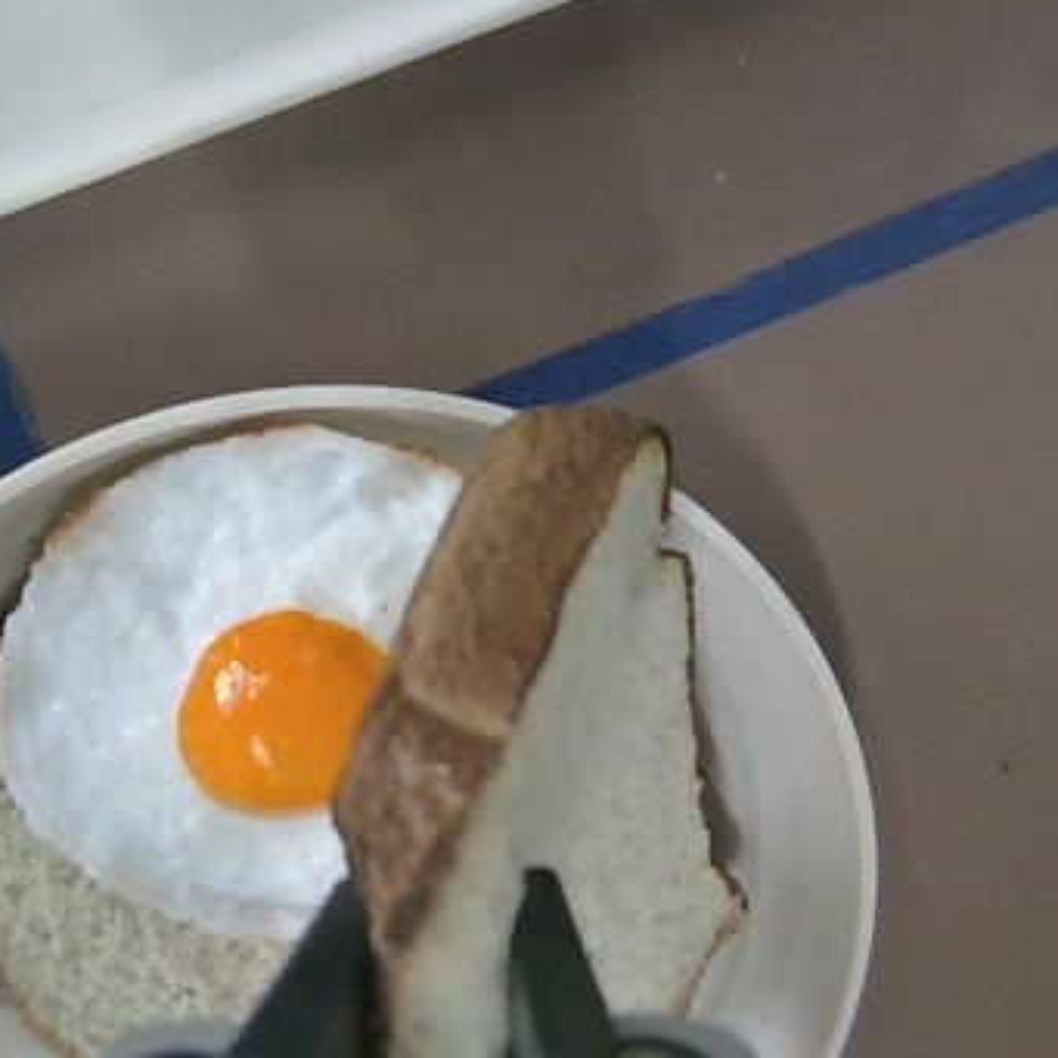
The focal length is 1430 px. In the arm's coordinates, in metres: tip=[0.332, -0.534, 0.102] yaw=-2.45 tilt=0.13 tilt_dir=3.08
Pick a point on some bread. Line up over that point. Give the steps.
Bread: pixel (516, 749)
Where the gripper would land: (429, 967)
Offset right in the image ~ 0.008 m
Offset up in the image ~ 0.030 m
Image right, in the arm's axes = (cos(yaw), sin(yaw)) = (cos(-2.45), sin(-2.45)) = (-0.770, -0.638)
Image up, in the arm's axes = (-sin(yaw), cos(yaw)) = (0.638, -0.770)
Move = offset right * image right + offset up * image up = 0.008 * (-0.770, -0.638) + 0.030 * (0.638, -0.770) = (0.013, -0.028) m
New position = tip + move = (0.332, -0.534) + (0.013, -0.028) = (0.345, -0.562) m
Length of the move = sqrt(0.013**2 + (-0.028)**2) = 0.031 m
Lined up to begin with (within 0.02 m)? 0.031 >= 0.02, so no
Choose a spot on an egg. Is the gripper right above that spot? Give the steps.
Egg: pixel (255, 684)
Where the gripper would land: (429, 967)
Offset right in the image ~ -0.015 m
Offset up in the image ~ 0.009 m
Image right, in the arm's axes = (cos(yaw), sin(yaw)) = (cos(-2.45), sin(-2.45)) = (-0.770, -0.638)
Image up, in the arm's axes = (-sin(yaw), cos(yaw)) = (0.638, -0.770)
Move = offset right * image right + offset up * image up = -0.015 * (-0.770, -0.638) + 0.009 * (0.638, -0.770) = (0.017, 0.003) m
New position = tip + move = (0.332, -0.534) + (0.017, 0.003) = (0.349, -0.531) m
Length of the move = sqrt(0.017**2 + 0.003**2) = 0.017 m
Lined up (within 0.02 m)? 0.017 < 0.02, so yes
